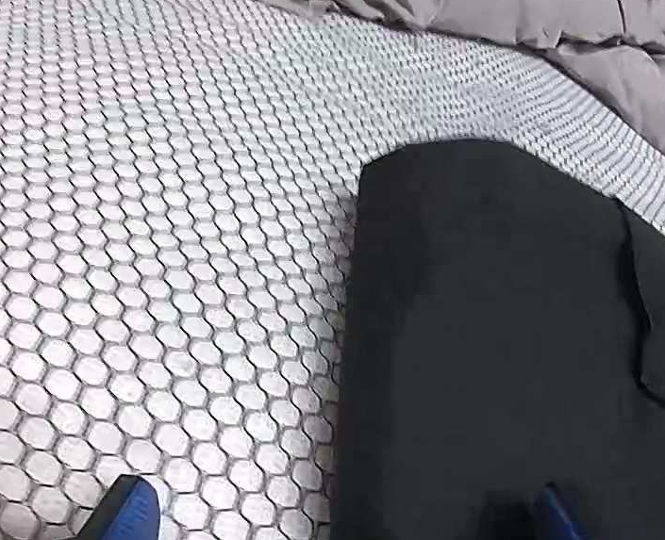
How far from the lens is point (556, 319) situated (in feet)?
0.608

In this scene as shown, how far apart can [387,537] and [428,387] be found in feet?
0.150

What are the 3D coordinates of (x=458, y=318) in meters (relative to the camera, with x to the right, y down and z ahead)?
(0.039, 0.014, 0.175)

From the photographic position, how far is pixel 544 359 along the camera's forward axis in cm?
17.3

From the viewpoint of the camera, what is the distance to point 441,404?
15.3 cm

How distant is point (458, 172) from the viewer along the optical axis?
21.6cm

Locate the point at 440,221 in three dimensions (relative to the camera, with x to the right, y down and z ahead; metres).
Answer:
(0.037, -0.017, 0.199)

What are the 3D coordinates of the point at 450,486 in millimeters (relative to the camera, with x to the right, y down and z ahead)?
(29, 53, 136)

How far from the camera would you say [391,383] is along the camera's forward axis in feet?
0.513

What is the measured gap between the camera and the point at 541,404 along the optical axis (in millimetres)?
160

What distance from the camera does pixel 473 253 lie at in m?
0.194

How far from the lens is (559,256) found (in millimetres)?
203

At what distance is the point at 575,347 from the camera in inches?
7.06

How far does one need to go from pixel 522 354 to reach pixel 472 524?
6.1 centimetres
